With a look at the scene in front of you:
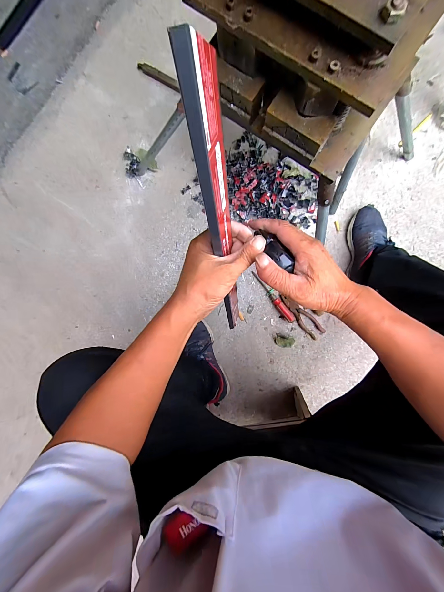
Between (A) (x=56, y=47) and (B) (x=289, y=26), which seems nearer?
(B) (x=289, y=26)

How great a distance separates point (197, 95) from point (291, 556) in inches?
13.68

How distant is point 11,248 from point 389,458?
117.0 centimetres

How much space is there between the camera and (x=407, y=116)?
1.837ft

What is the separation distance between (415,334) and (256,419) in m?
0.620

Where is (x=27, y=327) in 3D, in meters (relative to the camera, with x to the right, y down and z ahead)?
(-0.680, 0.111, 0.818)

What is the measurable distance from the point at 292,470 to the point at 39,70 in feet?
4.698

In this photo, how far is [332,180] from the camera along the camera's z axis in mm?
451

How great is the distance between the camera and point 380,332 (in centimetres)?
27.3

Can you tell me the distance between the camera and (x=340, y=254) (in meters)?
0.751

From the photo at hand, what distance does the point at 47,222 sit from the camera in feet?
2.643

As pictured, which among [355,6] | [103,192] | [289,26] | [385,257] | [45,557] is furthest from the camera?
[103,192]

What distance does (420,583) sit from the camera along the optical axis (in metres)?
0.163

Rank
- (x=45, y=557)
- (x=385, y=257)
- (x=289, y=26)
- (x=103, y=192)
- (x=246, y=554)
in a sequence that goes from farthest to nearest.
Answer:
(x=103, y=192), (x=385, y=257), (x=289, y=26), (x=246, y=554), (x=45, y=557)

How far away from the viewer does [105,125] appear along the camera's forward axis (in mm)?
788

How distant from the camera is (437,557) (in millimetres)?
179

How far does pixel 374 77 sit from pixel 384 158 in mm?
548

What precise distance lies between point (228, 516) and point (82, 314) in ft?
2.561

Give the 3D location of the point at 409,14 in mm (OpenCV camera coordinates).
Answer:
(218, -326, 271)

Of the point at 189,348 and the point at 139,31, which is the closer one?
the point at 189,348

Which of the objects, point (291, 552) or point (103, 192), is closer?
point (291, 552)

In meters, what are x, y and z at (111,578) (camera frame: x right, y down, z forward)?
(-0.081, 0.206, 0.171)

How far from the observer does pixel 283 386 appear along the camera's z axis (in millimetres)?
752
